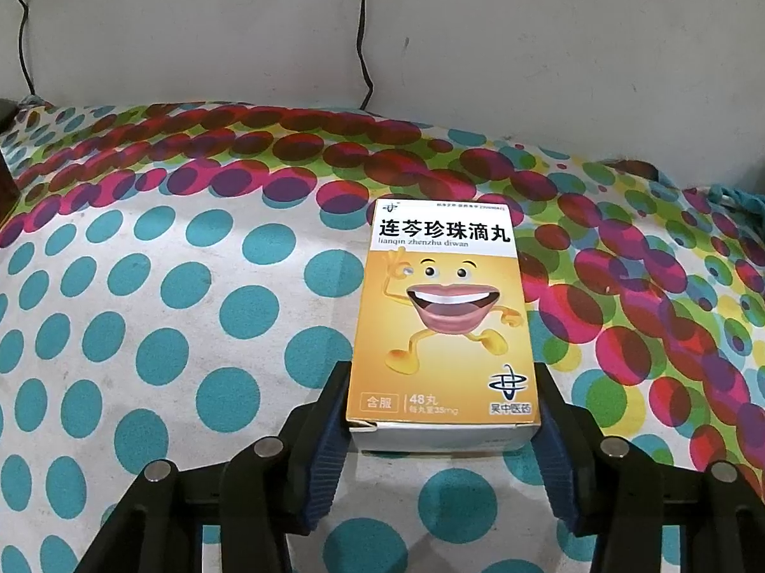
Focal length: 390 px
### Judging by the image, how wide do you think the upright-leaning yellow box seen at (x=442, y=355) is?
I'd say 0.050 m.

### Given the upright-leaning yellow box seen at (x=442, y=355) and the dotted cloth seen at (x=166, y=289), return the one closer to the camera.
The upright-leaning yellow box is nearer the lens.

